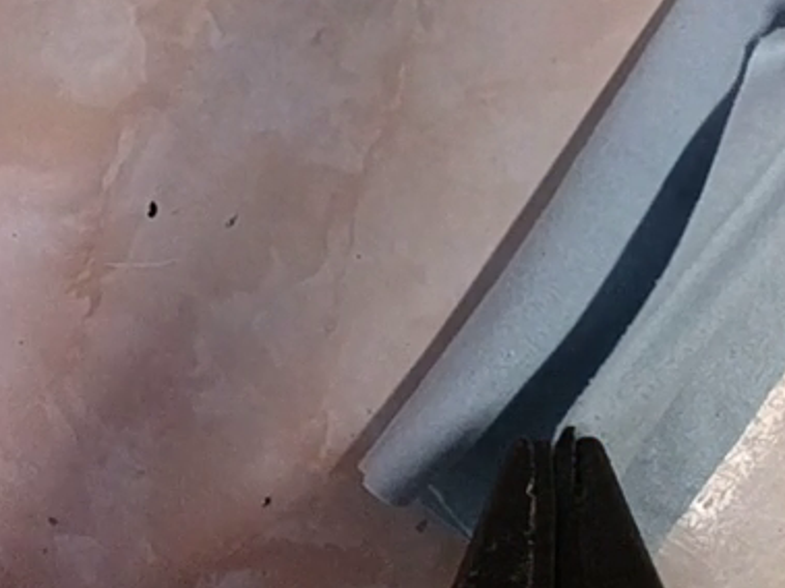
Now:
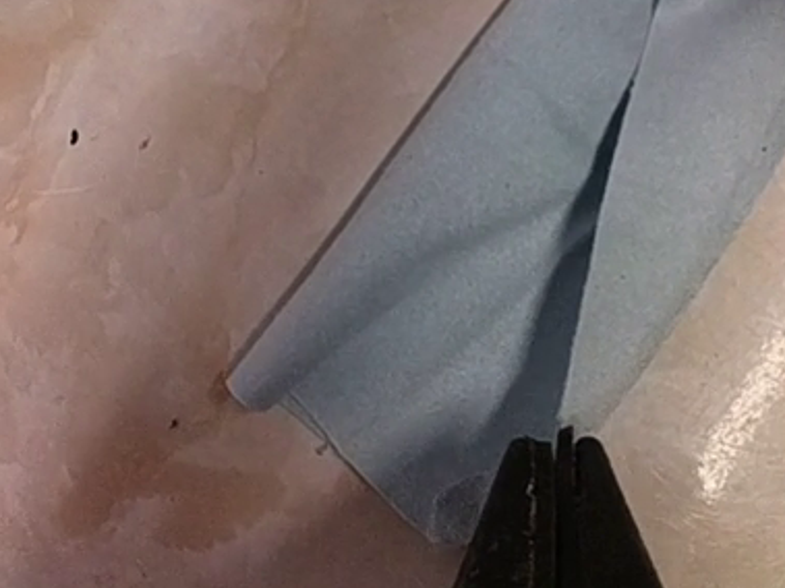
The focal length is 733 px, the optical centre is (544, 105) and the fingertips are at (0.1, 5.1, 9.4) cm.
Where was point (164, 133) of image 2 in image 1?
[253, 211]
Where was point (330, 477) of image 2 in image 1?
[432, 550]
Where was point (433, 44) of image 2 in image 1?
[536, 132]
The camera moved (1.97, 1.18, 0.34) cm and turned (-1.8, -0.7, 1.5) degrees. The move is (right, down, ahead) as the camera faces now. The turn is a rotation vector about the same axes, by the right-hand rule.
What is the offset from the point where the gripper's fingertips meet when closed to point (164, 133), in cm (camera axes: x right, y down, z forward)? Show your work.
Same point in image 1: (253, 211)
Lens distortion: too large to triangulate
Estimated depth ≈ 12.5 cm
Right of the camera ≈ -7.1 cm
Down from the camera ≈ 0.5 cm
Offset = (right, down, depth) − fingertips = (-7.1, 0.5, 12.5) − (0.1, 5.1, 9.4) = (-7.2, -4.6, 3.1) cm
If I closed now, would that point be between the fingertips? no
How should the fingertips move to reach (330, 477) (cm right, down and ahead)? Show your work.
Same point in image 1: (432, 550)
Lens distortion: too large to triangulate
Estimated depth ≈ 10.9 cm
Right of the camera ≈ -3.6 cm
Down from the camera ≈ 6.3 cm
Offset = (right, down, depth) − fingertips = (-3.6, 6.3, 10.9) − (0.1, 5.1, 9.4) = (-3.7, 1.2, 1.5) cm
If I closed now, would that point be between the fingertips? maybe
